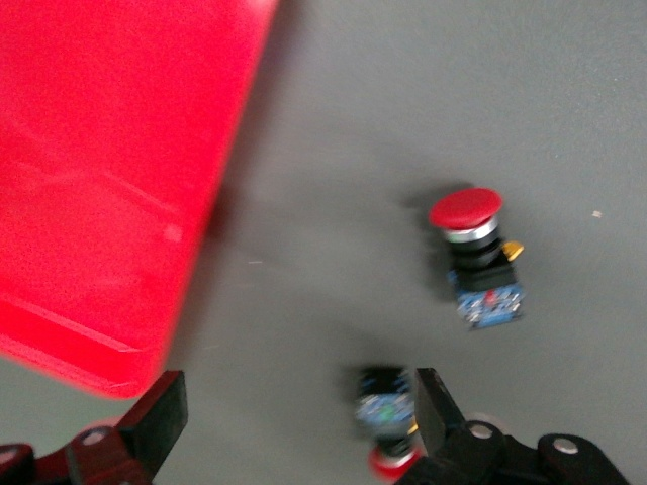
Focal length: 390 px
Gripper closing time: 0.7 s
Taking 600 mm as the threshold, is the tray near (x=100, y=183) beyond it from the camera? Yes or no? no
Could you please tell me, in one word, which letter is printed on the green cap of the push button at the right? None; the cap at the right is red, and no letter can be seen on it.
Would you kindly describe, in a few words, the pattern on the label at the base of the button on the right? Mottled blue and white, with some red
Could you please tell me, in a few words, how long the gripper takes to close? 0.7 s
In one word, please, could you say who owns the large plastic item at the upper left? Unknown; the photo can't show who owns it.
